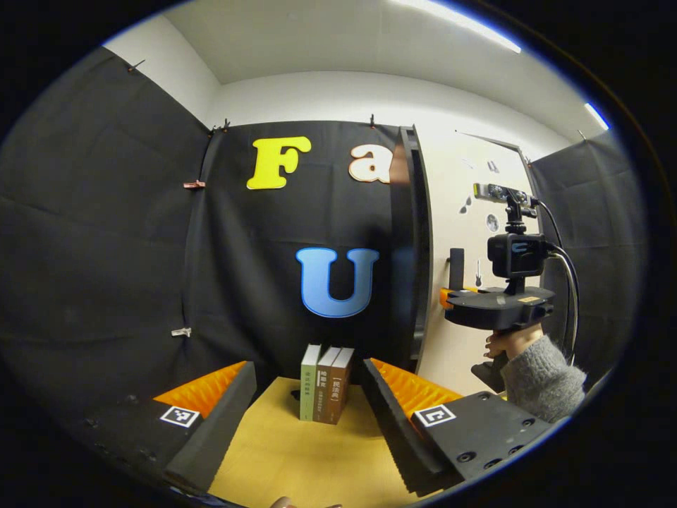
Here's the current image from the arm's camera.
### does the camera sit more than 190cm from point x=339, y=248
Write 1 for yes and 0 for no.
0

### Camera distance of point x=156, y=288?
56.3cm

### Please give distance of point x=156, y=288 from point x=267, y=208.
55.7cm

